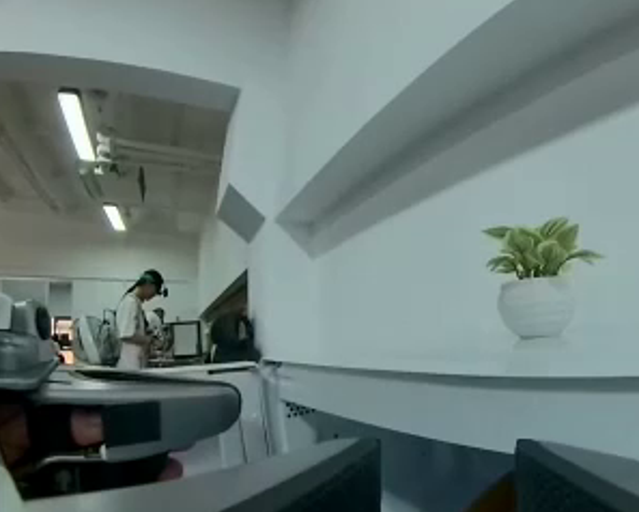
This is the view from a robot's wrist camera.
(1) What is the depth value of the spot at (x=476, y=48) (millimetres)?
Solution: ~458 mm
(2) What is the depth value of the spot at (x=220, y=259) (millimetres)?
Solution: ~3187 mm
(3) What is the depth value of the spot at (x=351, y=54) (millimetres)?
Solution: ~845 mm
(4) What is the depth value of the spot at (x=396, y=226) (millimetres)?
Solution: ~851 mm
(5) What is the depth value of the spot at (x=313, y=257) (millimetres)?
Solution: ~1379 mm
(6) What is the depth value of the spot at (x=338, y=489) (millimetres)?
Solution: ~81 mm
